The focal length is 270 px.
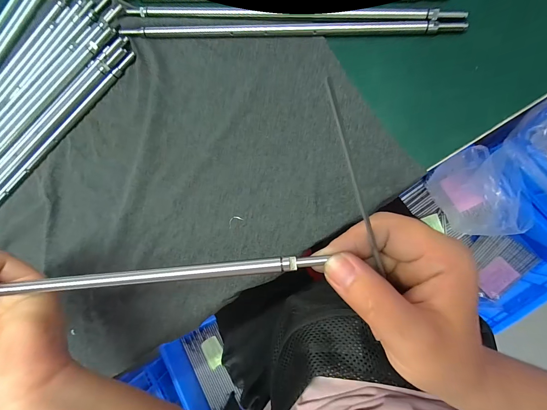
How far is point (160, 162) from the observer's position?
233 millimetres

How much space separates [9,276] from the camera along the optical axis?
168 millimetres

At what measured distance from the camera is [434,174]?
0.69 meters

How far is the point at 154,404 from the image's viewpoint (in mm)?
189

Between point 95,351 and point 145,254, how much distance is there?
3.66 inches

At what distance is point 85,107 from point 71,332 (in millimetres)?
199

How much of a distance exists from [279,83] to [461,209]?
655 millimetres

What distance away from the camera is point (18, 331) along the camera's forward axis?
0.15 meters

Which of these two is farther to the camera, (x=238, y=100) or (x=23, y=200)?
(x=23, y=200)

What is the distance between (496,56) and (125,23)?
300 millimetres

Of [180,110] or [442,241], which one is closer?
[442,241]

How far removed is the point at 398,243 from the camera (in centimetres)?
13.3

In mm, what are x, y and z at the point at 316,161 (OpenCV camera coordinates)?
(33, -34, 209)

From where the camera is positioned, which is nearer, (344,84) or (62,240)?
(344,84)

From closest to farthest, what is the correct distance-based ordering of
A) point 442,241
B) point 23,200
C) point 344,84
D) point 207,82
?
1. point 442,241
2. point 344,84
3. point 207,82
4. point 23,200

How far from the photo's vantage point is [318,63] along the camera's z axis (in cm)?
21.4

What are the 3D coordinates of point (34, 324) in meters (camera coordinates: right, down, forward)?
(-0.136, 0.068, 0.153)

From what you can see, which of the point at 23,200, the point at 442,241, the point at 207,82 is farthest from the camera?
the point at 23,200

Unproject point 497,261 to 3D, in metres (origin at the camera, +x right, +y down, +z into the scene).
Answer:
(0.579, 0.145, 0.697)

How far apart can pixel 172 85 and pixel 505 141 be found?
69.4cm

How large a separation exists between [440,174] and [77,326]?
0.75 metres

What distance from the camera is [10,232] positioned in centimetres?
24.9

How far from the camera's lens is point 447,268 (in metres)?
0.13
